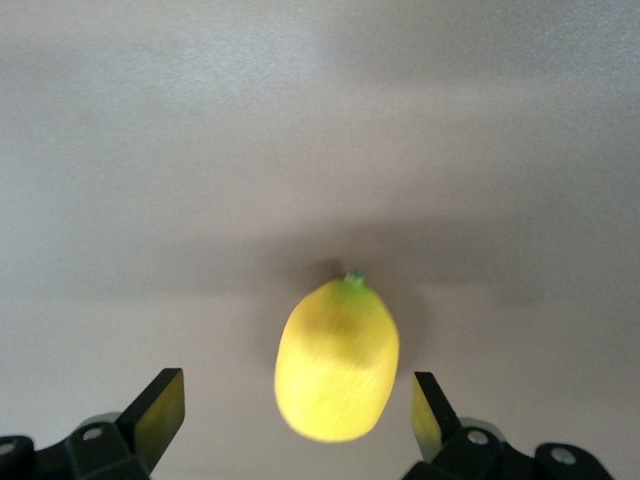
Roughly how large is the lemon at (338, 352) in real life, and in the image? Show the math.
True size ≈ 8.7 cm
Edges: (319, 441), (356, 274)
Size in pixels = sqrt((356 - 319)^2 + (441 - 274)^2) = 171 px
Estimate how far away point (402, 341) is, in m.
0.24
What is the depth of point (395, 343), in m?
0.19
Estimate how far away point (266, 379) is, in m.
0.26
